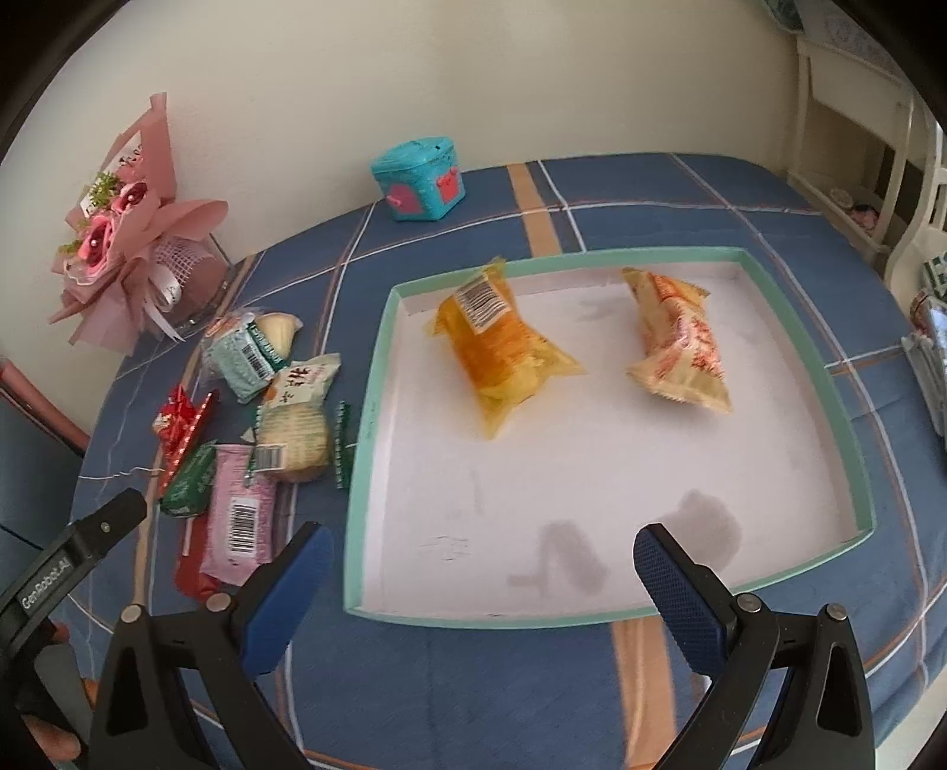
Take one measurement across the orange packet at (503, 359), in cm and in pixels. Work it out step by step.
Physical size: about 7.9 cm
Edges: (455, 292), (530, 397)
Size in pixels = sqrt((530 - 455)^2 + (397 - 292)^2) = 129 px
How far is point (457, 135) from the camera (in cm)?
38.0
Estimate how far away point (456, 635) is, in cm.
16.5
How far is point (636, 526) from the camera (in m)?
0.172
